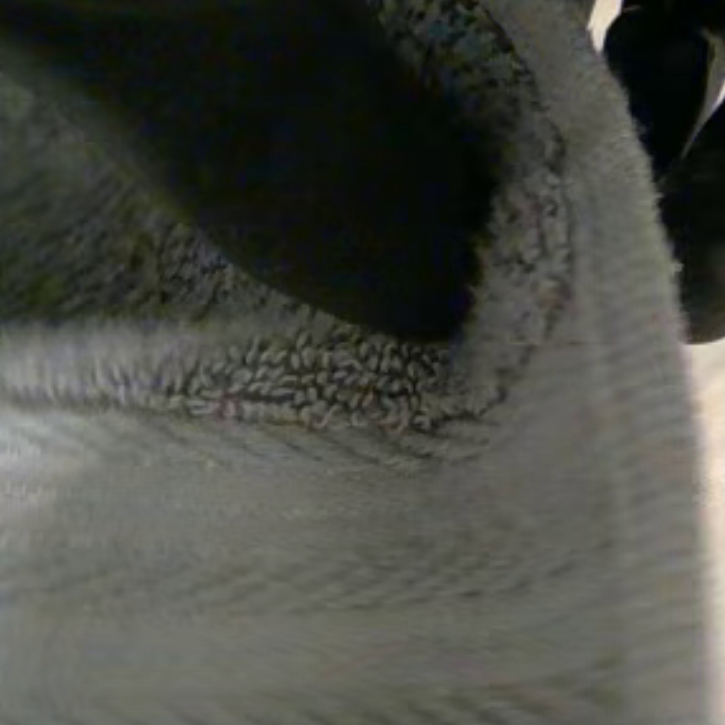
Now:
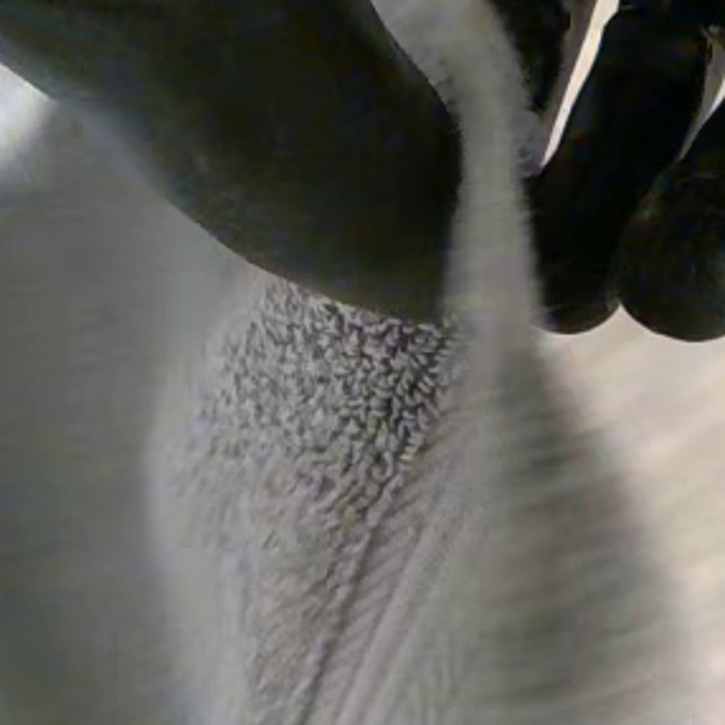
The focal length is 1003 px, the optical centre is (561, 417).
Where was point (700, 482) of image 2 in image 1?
out of view
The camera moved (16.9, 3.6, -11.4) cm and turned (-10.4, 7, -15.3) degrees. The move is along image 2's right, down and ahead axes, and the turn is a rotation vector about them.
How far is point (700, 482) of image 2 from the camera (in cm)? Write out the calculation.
Same point in image 1: out of view, so can't triangulate
Depth ~ 54.9 cm
